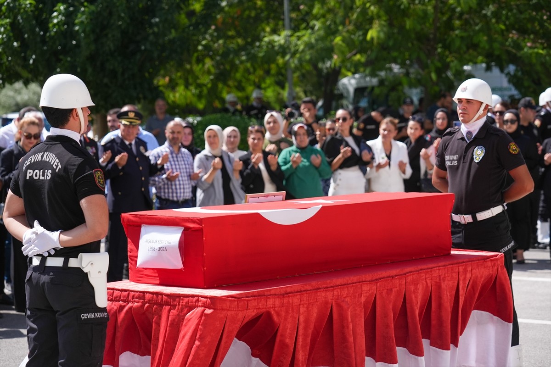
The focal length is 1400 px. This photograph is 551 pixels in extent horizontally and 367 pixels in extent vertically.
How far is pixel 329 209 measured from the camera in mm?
7994

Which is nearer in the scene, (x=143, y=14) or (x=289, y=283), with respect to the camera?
(x=289, y=283)

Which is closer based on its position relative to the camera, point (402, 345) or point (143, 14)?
point (402, 345)

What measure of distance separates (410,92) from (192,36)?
20.7 feet

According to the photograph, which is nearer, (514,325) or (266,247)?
(266,247)

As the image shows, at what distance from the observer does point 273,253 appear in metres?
7.63

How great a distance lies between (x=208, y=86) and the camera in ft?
126

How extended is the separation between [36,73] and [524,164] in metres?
19.6

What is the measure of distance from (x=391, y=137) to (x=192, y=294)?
37.7 ft

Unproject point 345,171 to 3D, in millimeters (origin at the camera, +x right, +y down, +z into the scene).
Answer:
(874, -152, 17416)

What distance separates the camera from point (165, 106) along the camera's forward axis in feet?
80.5

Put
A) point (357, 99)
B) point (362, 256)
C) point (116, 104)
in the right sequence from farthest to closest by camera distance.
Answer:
point (357, 99) → point (116, 104) → point (362, 256)

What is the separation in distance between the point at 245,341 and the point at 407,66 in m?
22.4

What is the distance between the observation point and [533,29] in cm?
2926

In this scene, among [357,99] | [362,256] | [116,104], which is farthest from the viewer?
[357,99]

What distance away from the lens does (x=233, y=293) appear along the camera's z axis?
6947 millimetres

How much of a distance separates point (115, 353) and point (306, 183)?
825 centimetres

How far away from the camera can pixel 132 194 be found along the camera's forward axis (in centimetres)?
1460

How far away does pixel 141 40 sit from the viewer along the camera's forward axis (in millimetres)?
28217

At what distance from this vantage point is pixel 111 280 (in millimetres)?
14501

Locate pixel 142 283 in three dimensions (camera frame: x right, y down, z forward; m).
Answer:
(-0.75, 0.56, 7.86)

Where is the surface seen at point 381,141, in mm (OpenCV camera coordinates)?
(1397, -558, 18330)

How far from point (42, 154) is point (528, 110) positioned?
13.7m
